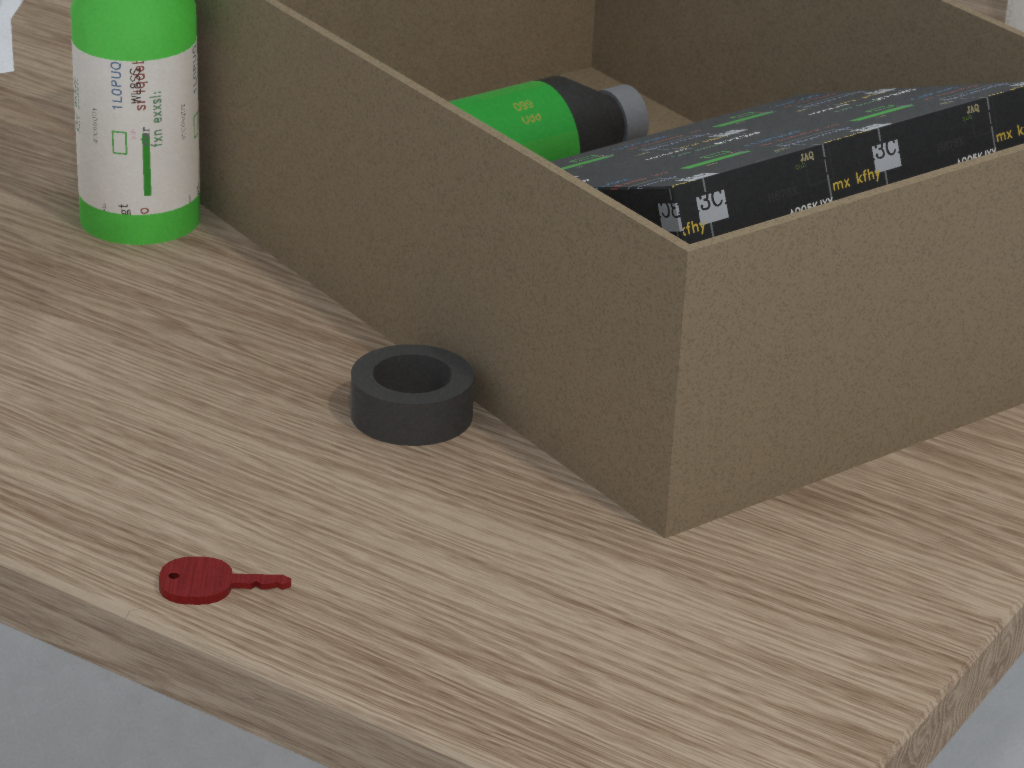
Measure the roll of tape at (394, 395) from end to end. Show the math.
True size ≈ 4.8 cm
Endpoints: (351, 395), (473, 395)
Size in the image = 473 - 351 = 122 px
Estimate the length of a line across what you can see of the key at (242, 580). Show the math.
True size ≈ 4.7 cm
Endpoints: (159, 580), (290, 580)
Size in the image = 290 - 159 = 131 px
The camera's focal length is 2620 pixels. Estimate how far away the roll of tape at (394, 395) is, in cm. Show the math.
Depth = focal length · true size / size in the image = 2620 · 4.8 / 122 = 103.1 cm
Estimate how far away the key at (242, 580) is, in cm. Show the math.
Depth = focal length · true size / size in the image = 2620 · 4.7 / 131 = 94.0 cm
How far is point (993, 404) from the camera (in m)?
1.073
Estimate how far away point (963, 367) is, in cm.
105.0
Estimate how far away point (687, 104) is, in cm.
132.0
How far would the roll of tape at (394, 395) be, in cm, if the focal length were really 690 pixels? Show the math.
Depth = focal length · true size / size in the image = 690 · 4.8 / 122 = 27.1 cm
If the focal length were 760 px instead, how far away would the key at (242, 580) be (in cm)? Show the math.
Depth = focal length · true size / size in the image = 760 · 4.7 / 131 = 27.3 cm
